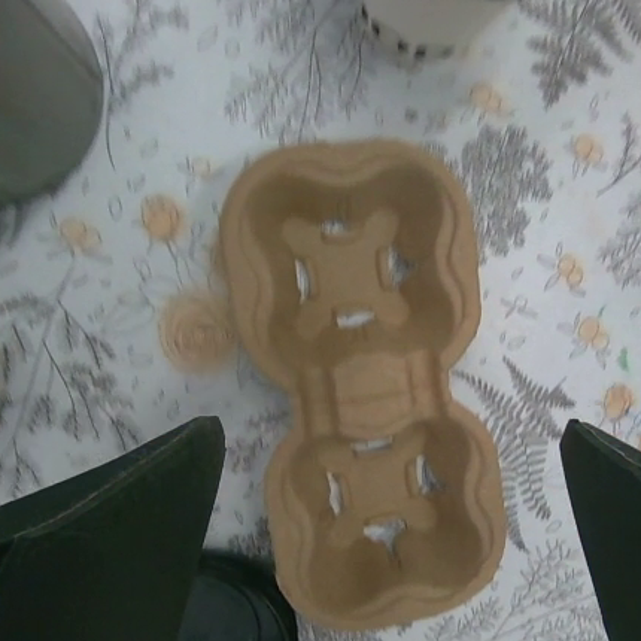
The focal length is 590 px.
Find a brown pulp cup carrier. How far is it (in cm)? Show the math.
Pixel: (348, 239)
Edges: (334, 145), (407, 621)
Size in the image = √((407 - 334)² + (621 - 145)²) = 482 px
True size ≈ 21.1 cm
Distance from the camera = focal length × true size / size in the image = 590 × 21.1 / 482 = 25.8 cm
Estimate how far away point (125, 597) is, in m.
0.098
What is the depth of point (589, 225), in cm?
30.5
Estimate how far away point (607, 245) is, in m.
0.308
